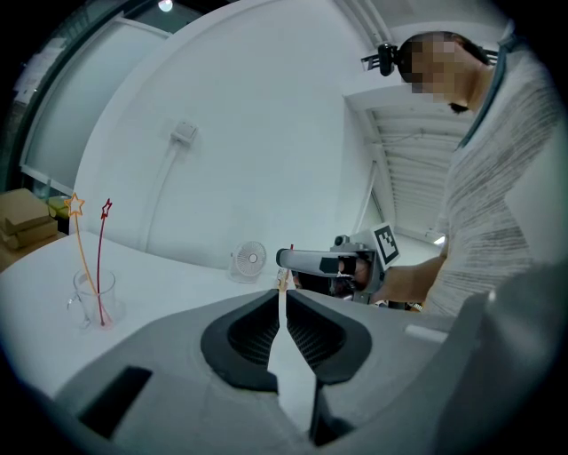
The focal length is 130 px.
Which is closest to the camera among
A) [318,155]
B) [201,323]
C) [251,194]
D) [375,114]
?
[201,323]

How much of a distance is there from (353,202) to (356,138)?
727 millimetres

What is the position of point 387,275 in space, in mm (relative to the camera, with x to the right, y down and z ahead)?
(170, 84, 183)

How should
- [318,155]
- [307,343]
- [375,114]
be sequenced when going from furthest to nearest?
[375,114], [318,155], [307,343]

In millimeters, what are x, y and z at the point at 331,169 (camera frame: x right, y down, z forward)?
(391, -467, 1037)

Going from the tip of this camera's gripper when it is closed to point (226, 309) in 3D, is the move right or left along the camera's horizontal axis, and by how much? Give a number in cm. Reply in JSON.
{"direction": "left", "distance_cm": 4.4}

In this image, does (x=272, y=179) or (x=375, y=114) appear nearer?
(x=272, y=179)

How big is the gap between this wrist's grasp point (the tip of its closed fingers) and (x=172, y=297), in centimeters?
38.8

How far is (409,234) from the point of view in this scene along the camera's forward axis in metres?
3.300

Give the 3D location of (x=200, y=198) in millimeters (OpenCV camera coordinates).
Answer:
(-365, -115, 519)

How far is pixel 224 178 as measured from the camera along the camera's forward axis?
56.2 centimetres

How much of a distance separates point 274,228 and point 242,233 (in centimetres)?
20.8

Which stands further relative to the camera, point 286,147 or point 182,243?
point 286,147

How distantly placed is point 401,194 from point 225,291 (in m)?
3.451

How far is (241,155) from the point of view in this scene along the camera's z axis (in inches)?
22.76

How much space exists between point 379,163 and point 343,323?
2.335 m

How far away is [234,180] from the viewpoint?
59.5 cm

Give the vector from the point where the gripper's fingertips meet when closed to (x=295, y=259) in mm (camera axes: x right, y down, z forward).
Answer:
(6, -11, 53)

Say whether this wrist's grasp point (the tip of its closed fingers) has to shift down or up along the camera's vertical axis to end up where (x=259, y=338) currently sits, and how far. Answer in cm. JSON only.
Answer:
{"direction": "down", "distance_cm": 2.5}

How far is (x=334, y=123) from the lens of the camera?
917mm

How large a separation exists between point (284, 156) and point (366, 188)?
1.484 metres

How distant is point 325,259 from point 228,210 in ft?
1.853

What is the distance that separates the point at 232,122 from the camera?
0.503 m

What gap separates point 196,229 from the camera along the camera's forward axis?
53.9 cm

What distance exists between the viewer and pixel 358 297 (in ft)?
0.538

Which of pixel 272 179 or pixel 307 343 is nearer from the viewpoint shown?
pixel 307 343

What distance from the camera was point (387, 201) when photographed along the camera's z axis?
2563mm
